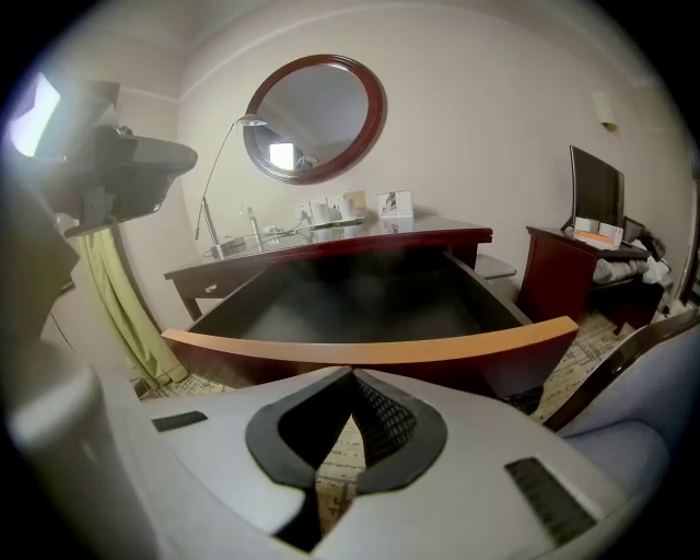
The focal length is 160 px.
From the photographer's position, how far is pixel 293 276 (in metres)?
0.385

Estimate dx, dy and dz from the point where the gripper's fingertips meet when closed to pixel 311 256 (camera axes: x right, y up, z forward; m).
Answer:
(-0.073, 0.112, 0.235)

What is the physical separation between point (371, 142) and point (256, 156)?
0.647 m

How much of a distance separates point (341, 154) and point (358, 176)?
0.138 meters

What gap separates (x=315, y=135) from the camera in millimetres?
668

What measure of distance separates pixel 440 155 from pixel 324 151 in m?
0.574

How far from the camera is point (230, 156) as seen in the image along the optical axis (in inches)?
29.92

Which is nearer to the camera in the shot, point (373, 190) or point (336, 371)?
point (336, 371)

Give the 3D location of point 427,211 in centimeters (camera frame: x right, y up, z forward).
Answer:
(39.2, 36.6, 74.7)

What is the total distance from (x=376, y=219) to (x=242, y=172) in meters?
0.881

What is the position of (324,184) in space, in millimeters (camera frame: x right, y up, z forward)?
(-129, 522, 779)

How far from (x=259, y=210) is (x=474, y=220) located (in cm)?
121.9

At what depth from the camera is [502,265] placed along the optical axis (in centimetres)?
57.0

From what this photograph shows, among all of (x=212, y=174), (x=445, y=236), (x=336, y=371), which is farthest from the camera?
(x=212, y=174)

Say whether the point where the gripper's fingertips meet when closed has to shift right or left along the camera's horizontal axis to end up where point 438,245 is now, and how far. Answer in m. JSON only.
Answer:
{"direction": "right", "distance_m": 0.181}

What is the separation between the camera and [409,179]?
2.301ft

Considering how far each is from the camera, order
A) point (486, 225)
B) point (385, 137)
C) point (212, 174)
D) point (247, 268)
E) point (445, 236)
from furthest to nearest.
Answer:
point (212, 174) → point (486, 225) → point (385, 137) → point (247, 268) → point (445, 236)

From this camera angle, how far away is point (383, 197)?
71.0cm

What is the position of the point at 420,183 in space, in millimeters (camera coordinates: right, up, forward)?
(349, 495, 697)

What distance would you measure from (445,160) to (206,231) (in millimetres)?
1632

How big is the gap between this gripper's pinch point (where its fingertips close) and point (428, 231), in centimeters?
29.2

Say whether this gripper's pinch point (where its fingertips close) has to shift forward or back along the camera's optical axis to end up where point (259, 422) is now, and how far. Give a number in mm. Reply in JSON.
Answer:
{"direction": "back", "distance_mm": 61}

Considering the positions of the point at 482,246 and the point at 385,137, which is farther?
the point at 482,246

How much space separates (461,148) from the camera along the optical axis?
577mm

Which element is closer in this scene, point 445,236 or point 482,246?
point 445,236

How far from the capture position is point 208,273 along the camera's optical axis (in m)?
0.427

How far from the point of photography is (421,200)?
2.400 feet
